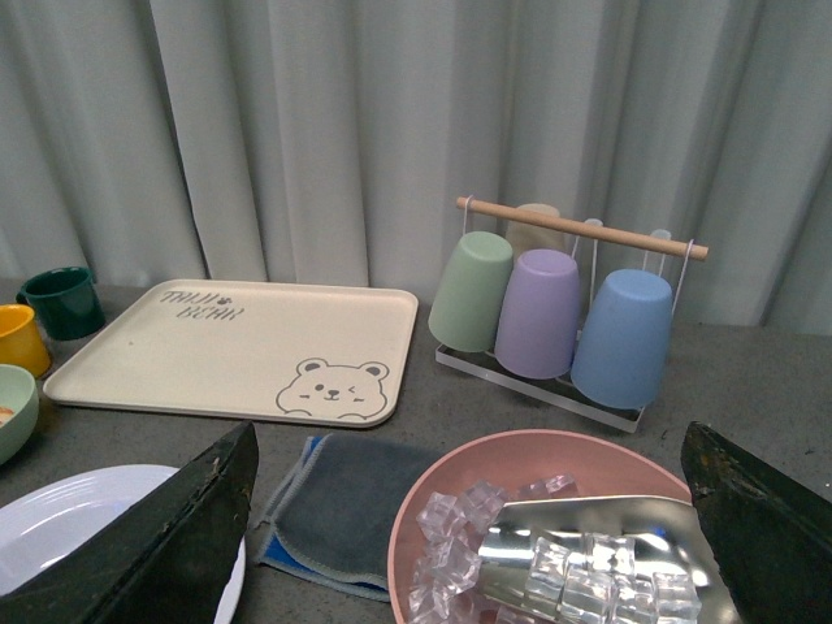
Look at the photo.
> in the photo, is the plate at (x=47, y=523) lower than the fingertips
Yes.
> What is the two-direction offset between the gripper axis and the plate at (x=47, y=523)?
Shift 29.3 centimetres left and 26.4 centimetres down.
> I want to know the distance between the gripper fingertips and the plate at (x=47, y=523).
Looks like 43.6 centimetres.
